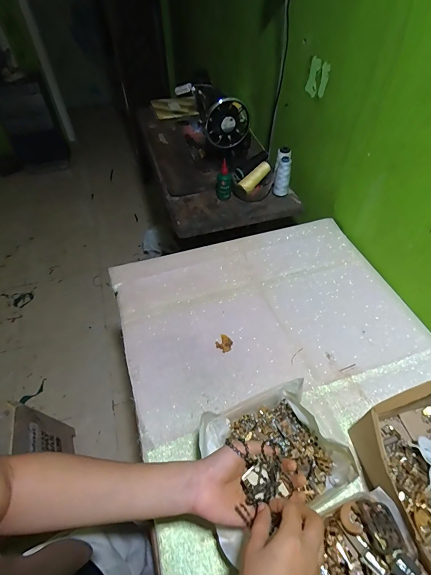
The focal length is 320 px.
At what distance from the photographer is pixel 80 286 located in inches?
65.71

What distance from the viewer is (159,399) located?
0.573m

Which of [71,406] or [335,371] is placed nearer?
[335,371]

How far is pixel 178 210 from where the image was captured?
90.9cm

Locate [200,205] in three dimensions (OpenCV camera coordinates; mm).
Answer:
(-43, -234, 901)

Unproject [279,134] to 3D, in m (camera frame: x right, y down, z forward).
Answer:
(0.194, -0.461, 0.948)

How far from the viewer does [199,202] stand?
35.90 inches

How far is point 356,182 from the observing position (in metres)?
0.738

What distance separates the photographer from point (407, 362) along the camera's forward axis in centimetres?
59.9

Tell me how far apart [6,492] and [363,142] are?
0.817 meters

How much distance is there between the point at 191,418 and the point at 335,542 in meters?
0.263

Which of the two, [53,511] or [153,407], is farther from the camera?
[153,407]

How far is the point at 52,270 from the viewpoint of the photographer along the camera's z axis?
1.693 metres

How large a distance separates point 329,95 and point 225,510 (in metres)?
0.864

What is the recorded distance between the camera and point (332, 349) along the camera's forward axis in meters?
0.622

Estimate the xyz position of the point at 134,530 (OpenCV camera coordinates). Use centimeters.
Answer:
(-13.3, 40.1, 52.0)

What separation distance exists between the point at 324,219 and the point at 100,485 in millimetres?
771

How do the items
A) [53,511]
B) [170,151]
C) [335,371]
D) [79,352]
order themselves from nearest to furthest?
[53,511]
[335,371]
[170,151]
[79,352]

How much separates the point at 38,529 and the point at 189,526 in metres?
0.222

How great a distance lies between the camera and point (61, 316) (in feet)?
5.064

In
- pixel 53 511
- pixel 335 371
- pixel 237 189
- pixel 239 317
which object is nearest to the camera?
pixel 53 511

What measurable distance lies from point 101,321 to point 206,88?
1.065 m

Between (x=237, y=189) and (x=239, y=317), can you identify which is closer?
(x=239, y=317)
